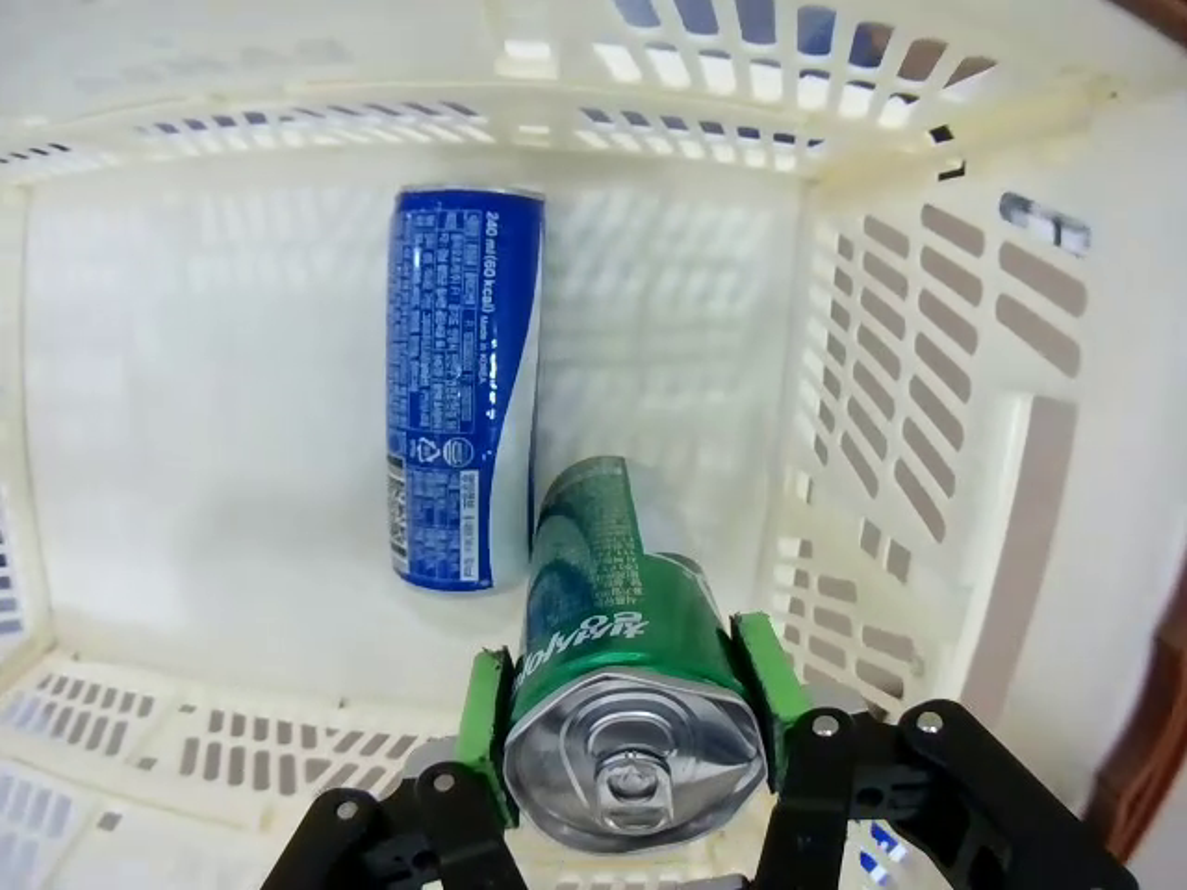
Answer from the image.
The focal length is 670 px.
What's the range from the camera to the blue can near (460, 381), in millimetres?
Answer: 200 millimetres
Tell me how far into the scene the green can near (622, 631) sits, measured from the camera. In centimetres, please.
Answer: 11.7 centimetres
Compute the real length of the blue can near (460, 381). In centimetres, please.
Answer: 12.8 centimetres
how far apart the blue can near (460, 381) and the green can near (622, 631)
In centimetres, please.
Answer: 10.9 centimetres
